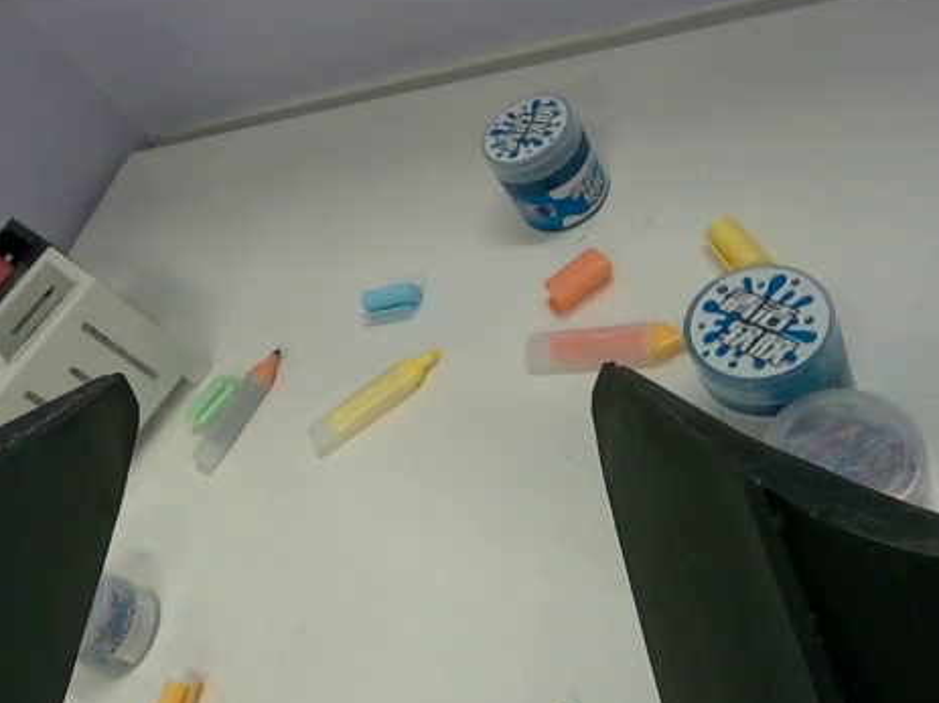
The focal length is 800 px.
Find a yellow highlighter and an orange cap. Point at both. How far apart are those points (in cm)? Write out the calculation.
Yellow highlighter: pixel (362, 408), depth ≈ 53.1 cm
Orange cap: pixel (587, 272), depth ≈ 48.8 cm
Offset across the image ≈ 16.5 cm
Depth offset = 53.1 − 48.8 = 4.3 cm
Total distance = √(offset across the image² + depth offset²) = √(16.5² + 4.3²) = 17.1 cm
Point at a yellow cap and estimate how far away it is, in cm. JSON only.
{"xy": [733, 242], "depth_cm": 44.3}
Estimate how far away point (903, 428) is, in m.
0.312
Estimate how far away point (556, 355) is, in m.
0.473
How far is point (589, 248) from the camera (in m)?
0.521
